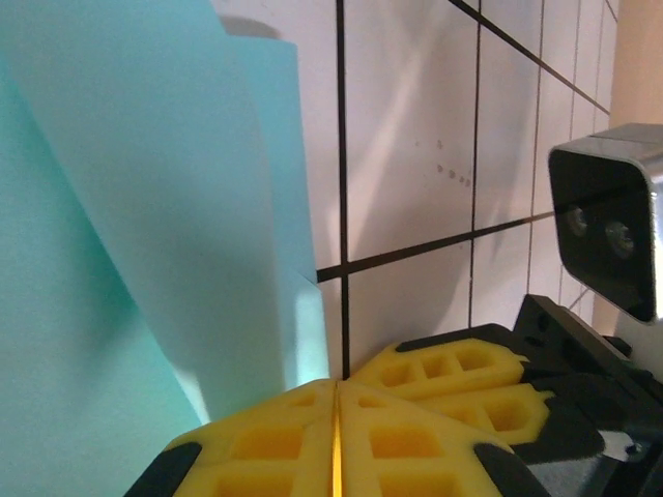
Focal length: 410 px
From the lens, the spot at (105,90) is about 2.6 in away.
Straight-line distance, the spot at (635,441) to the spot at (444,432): 2.4 in.
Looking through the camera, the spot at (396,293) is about 6.0 in away.
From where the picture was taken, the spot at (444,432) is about 2.7 in away.
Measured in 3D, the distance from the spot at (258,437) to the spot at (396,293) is 3.6 in.
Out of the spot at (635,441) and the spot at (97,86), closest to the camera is the spot at (97,86).
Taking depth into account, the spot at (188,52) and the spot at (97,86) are 0.8 in apart.
